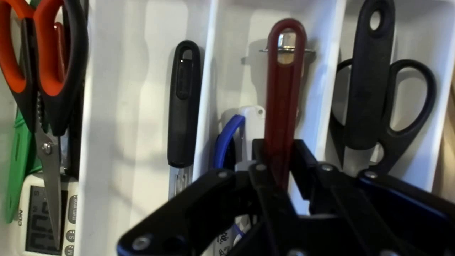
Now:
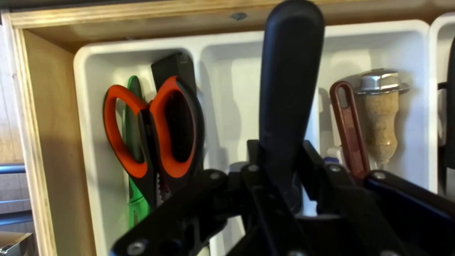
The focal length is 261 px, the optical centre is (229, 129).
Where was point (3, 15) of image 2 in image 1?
out of view
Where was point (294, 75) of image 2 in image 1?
out of view
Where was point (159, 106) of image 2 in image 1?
[42, 15]
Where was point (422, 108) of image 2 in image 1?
[321, 75]
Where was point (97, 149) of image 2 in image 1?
out of view
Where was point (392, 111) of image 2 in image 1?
hidden
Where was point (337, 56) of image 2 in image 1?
[258, 13]
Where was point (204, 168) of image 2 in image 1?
[85, 93]
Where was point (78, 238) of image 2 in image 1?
out of view
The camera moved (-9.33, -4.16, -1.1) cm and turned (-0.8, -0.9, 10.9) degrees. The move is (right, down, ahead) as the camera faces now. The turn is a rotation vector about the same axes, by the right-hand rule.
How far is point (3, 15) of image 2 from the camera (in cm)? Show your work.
In image 1: out of view, so can't triangulate
Estimated depth ≈ 16.0 cm
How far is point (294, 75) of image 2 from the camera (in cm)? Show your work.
In image 1: out of view, so can't triangulate
Estimated depth ≈ 12.5 cm
